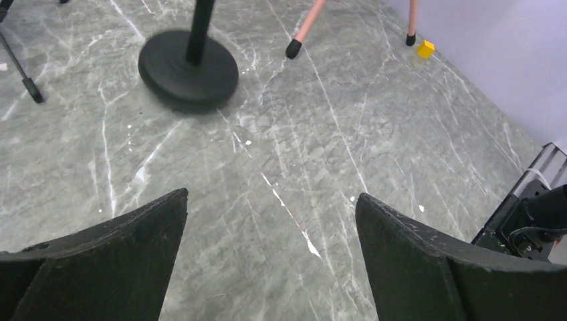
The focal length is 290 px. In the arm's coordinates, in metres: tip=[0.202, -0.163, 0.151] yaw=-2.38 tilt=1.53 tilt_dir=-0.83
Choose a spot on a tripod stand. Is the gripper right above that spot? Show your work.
Tripod stand: pixel (30, 87)
Where the gripper would land: (221, 270)
Error right in the image: about -0.206 m
Error up in the image: about 0.144 m
Image right, in the arm's axes = (cos(yaw), sin(yaw)) = (cos(-2.38), sin(-2.38)) = (-0.724, -0.690)
Image up, in the arm's axes = (-sin(yaw), cos(yaw)) = (0.690, -0.724)
Move = error right * image right + error up * image up = -0.206 * (-0.724, -0.690) + 0.144 * (0.690, -0.724) = (0.249, 0.038) m
Goal = tip + move = (0.202, -0.163) + (0.249, 0.038) = (0.451, -0.125) m
Length of the move = sqrt(0.249^2 + 0.038^2) = 0.252 m
Lined up (within 0.02 m)? 0.252 >= 0.02, so no
